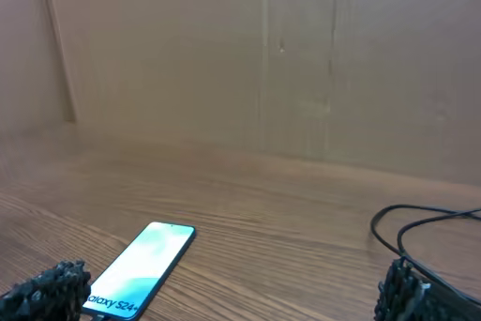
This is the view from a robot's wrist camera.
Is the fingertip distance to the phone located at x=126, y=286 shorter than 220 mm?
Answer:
no
